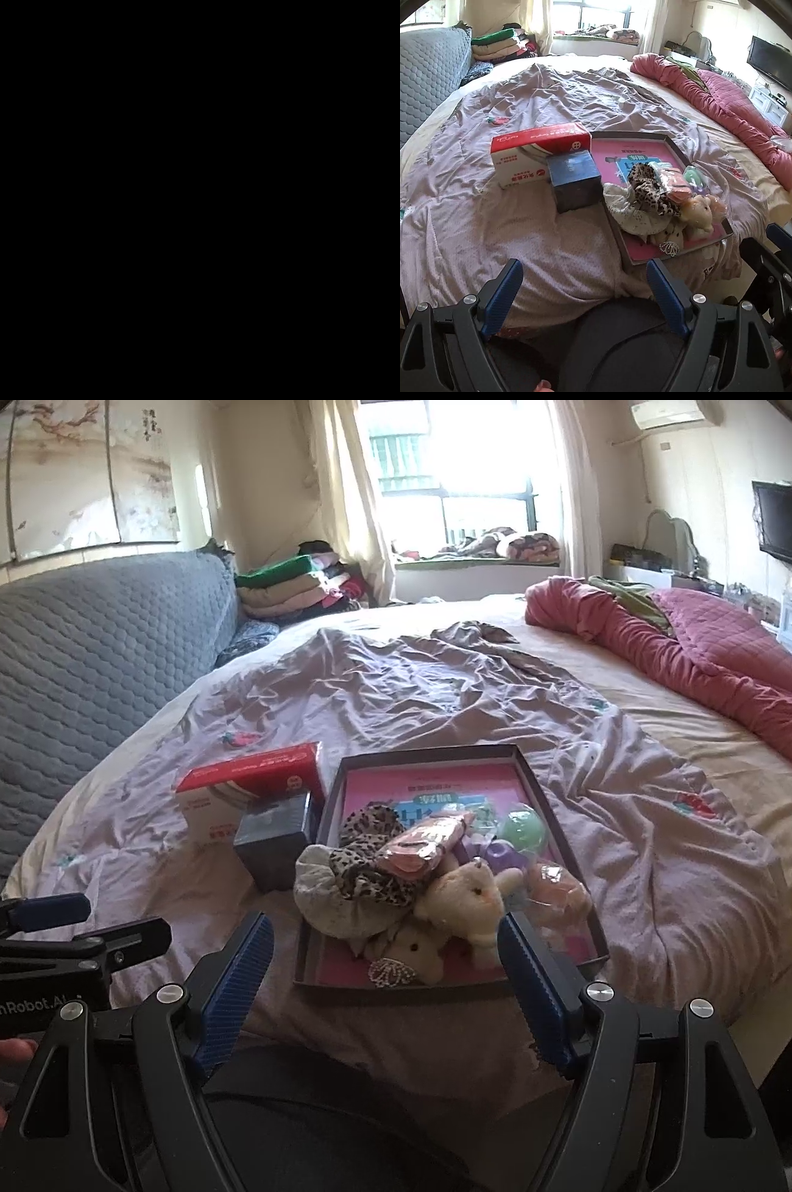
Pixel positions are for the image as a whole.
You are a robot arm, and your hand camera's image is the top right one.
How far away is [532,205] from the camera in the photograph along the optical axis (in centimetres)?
29.9

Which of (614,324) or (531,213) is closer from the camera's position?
(614,324)

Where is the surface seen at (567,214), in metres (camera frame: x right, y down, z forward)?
(-0.046, 0.030, 0.301)

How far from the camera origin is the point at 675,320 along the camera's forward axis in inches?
2.54

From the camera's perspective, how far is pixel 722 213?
0.265m

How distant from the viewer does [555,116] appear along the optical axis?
1.677ft

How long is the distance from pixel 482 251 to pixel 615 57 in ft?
7.818

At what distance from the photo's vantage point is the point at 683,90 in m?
0.862

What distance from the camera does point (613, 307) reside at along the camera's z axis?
0.704 feet

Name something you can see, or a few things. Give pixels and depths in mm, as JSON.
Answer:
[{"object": "dark blue box", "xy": [575, 184], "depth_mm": 272}, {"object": "lilac bedsheet", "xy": [497, 229], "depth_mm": 258}]

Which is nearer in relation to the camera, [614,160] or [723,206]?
[723,206]

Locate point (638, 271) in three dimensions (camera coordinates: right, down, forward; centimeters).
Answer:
(6.3, 10.7, 24.7)

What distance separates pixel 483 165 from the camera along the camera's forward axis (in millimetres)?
344

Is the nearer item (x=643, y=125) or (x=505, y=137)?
(x=505, y=137)

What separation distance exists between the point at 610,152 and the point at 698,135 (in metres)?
0.335

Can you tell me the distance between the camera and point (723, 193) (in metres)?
0.374

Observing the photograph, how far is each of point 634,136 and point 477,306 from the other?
0.450m

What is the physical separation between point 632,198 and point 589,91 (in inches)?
23.62
